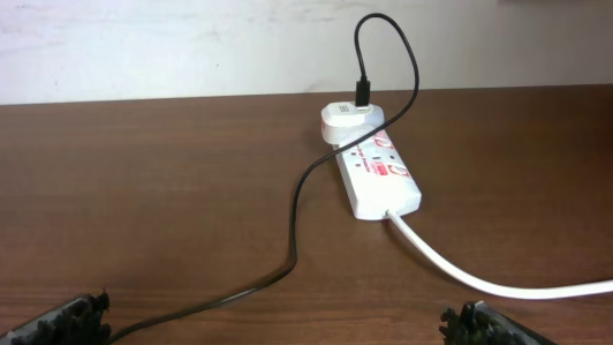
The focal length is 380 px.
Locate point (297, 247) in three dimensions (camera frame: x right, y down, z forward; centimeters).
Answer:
(-0.8, 6.8, 34.1)

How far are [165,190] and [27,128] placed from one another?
0.995ft

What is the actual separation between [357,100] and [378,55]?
20.0cm

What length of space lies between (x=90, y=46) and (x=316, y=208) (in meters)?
0.450

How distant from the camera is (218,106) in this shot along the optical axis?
58.9 centimetres

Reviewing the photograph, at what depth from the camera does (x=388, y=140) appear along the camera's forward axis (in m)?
0.455

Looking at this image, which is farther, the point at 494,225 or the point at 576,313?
the point at 494,225

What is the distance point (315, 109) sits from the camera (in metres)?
0.579

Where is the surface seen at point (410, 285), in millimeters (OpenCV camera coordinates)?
(84, 92, 308)

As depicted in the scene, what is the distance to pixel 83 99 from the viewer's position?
0.607 m

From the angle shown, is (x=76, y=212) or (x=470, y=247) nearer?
(x=470, y=247)

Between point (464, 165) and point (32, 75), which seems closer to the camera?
point (464, 165)

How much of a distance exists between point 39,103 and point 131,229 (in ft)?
1.362

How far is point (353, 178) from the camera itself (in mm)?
385

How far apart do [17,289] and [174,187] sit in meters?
0.172

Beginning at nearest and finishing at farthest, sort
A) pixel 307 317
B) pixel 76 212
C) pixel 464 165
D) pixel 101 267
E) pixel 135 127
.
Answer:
pixel 307 317, pixel 101 267, pixel 76 212, pixel 464 165, pixel 135 127

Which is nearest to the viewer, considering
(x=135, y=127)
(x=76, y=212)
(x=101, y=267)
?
(x=101, y=267)

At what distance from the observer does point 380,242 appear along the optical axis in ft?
1.139

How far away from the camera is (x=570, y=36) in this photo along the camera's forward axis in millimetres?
595

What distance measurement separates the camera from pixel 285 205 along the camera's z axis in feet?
1.276

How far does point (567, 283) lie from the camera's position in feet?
1.026

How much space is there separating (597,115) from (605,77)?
134 millimetres

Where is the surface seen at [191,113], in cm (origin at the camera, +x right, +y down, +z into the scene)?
(-17.8, -9.1, 56.9)
